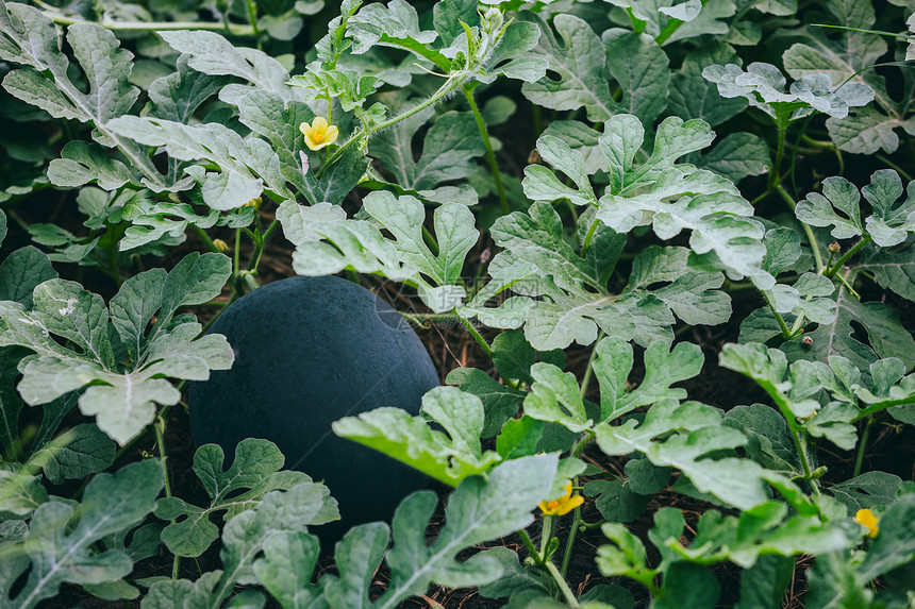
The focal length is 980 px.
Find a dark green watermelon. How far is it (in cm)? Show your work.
Location: (316, 387)
Endpoints: (250, 293), (397, 502)
Size in the image = √((397 − 250)² + (502 − 293)²) = 256 px
True size ≈ 22.0 cm
Depth = focal length × true size ÷ size in the image = 980 × 22.0 ÷ 256 = 84.2 cm
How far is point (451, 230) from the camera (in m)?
0.819
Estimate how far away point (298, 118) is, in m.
0.866
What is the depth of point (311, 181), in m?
0.880
